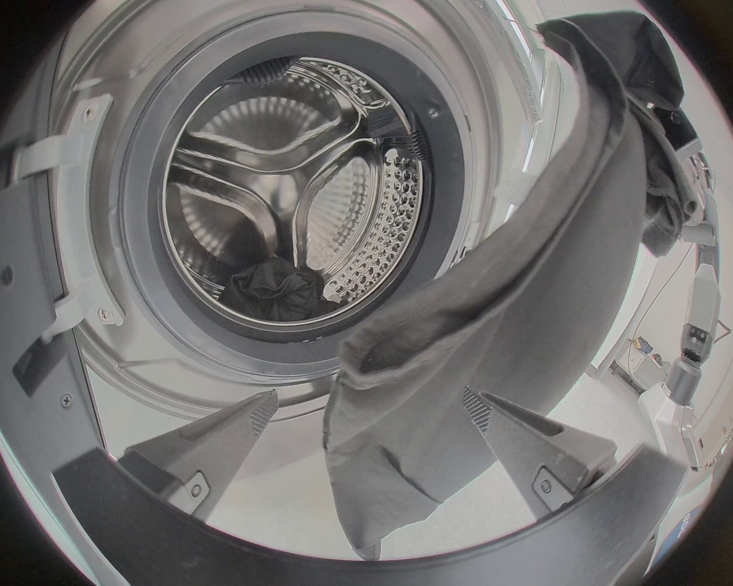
the surface at column 432, row 167 camera depth (millimetres) = 213
the surface at column 305, row 285 to the surface at column 260, row 287 dist (millimetres) = 78
drum pixel = column 306, row 190
